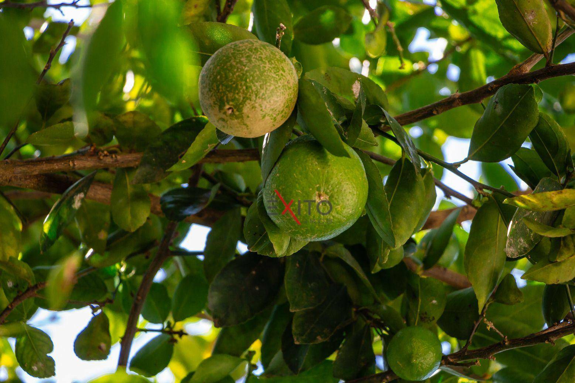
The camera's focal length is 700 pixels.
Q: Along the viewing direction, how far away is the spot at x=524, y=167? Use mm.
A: 567 millimeters
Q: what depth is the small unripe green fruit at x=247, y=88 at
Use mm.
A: 399 millimeters
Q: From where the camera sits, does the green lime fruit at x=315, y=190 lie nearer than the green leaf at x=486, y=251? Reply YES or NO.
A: YES
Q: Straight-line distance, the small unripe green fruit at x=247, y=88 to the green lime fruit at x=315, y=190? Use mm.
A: 77 millimeters
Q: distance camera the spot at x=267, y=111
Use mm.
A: 403 millimeters
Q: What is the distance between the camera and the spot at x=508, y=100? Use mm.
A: 504 millimeters
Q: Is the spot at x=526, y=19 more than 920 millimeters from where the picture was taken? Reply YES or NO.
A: NO
